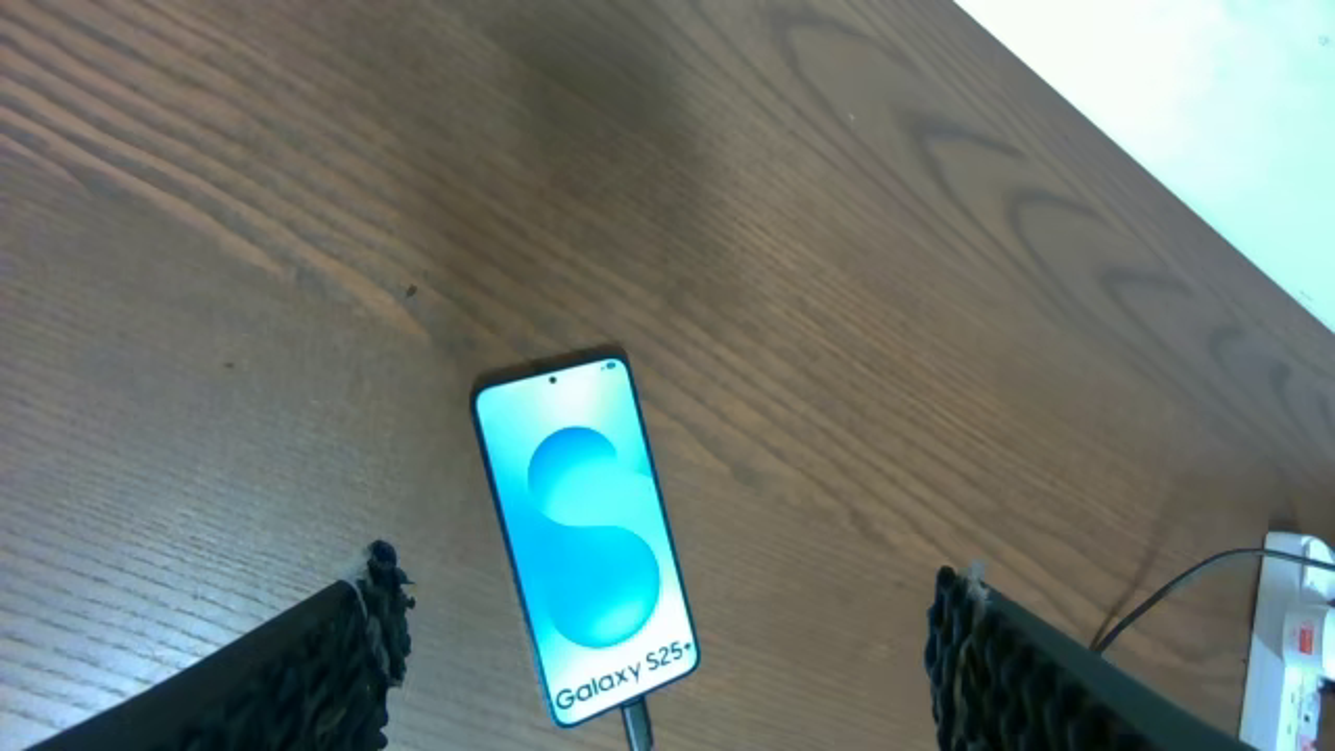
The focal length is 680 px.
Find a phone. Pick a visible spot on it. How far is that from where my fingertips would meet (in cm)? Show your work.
Where the fingertips would meet: pixel (666, 616), depth ≈ 9.5 cm
Phone: pixel (557, 418), depth ≈ 30.3 cm
Ahead = object depth − fingertip depth = 30.3 − 9.5 = 20.8 cm
Right of the fingertips ≈ -5.1 cm
Down from the fingertips ≈ -1.5 cm
Distance = √(ahead² + right² + down²) = √(20.8² + (-5.1)² + (-1.5)²) = 21.5 cm
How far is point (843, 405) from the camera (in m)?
0.381
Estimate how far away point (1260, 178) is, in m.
0.491
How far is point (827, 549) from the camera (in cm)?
36.9
